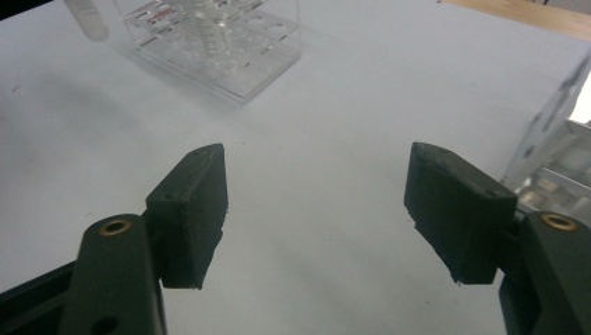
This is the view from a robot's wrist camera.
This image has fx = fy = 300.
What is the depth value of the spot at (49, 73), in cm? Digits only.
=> 29.3
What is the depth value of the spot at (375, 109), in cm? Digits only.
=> 24.2
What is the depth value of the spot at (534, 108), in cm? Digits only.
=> 23.5
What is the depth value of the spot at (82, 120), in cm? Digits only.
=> 25.1
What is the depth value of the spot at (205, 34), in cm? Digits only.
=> 23.3
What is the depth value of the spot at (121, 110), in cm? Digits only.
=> 25.6
